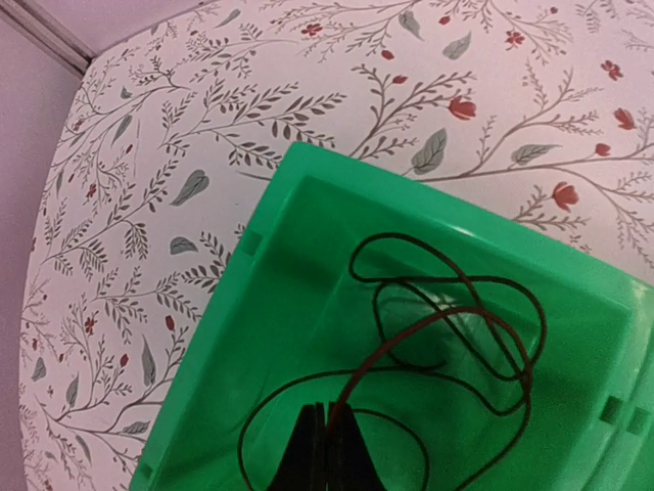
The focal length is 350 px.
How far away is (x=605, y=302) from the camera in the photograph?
70 mm

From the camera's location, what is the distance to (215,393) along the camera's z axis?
0.361ft

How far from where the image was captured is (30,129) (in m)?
0.302

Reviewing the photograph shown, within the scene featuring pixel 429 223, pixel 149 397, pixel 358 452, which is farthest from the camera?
pixel 149 397

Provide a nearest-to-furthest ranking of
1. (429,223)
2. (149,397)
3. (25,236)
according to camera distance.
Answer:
(429,223), (149,397), (25,236)

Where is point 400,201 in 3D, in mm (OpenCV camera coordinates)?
(21, -11, 93)

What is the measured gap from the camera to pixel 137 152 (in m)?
0.242

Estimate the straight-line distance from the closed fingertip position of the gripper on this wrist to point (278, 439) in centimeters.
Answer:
7.8

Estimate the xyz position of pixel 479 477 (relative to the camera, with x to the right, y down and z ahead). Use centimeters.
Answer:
(7.1, 10.7, 12.2)

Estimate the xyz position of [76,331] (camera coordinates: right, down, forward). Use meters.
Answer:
(-0.194, 0.071, 0.219)

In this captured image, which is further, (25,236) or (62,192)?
(25,236)

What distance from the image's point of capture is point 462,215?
0.086 metres

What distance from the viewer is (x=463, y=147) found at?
0.171 m

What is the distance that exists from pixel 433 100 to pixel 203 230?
0.512 ft

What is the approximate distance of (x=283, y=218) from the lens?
0.343 feet

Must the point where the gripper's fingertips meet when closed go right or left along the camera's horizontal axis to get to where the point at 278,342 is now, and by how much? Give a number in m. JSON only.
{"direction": "left", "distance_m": 0.019}

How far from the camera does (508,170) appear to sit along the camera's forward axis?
161 millimetres

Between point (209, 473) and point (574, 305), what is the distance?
153 mm

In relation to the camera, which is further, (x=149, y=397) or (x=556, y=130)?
(x=149, y=397)

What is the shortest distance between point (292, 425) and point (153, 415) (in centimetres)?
9.9

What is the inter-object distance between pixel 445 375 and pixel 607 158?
148 mm

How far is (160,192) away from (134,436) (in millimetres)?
168

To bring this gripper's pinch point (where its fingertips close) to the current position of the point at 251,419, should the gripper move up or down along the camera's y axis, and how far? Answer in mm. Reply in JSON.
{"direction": "down", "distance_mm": 30}

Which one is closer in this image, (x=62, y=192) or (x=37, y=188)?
(x=62, y=192)

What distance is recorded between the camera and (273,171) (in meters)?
0.200

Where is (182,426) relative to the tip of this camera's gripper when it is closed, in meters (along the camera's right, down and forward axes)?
(-0.048, 0.010, 0.006)

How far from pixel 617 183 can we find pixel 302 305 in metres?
0.176
